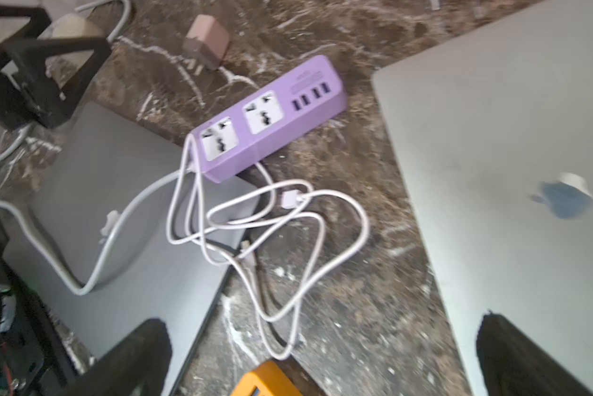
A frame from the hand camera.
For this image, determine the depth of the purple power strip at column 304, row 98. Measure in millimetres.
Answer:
304 millimetres
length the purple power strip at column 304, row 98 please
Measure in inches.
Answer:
6.0 inches
